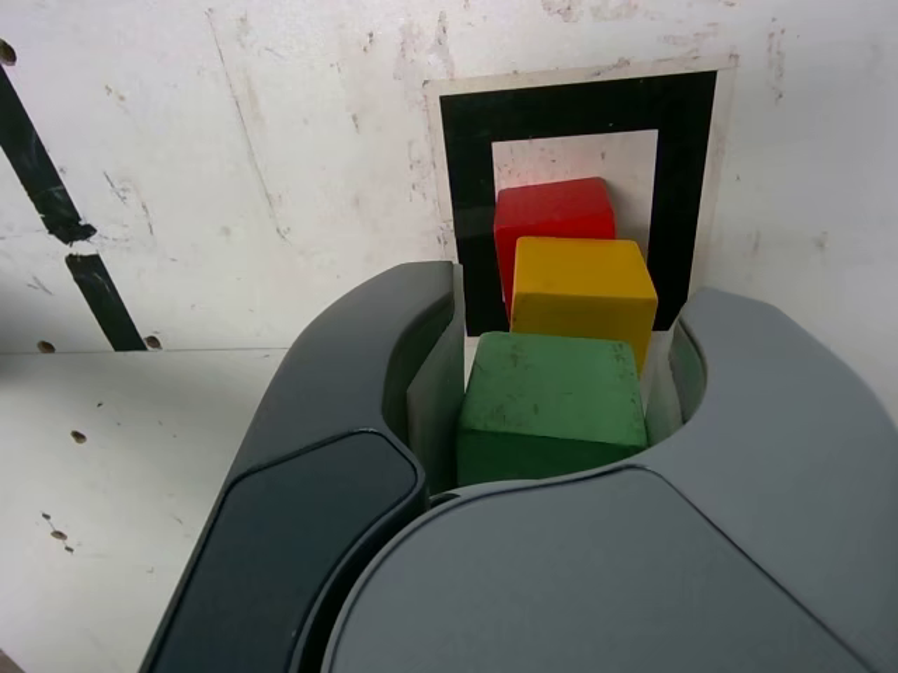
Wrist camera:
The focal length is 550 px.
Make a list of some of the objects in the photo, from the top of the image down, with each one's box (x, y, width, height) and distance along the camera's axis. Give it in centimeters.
1. red cube: [494, 178, 122, 136], 19.1 cm
2. yellow cube: [511, 237, 147, 135], 15.3 cm

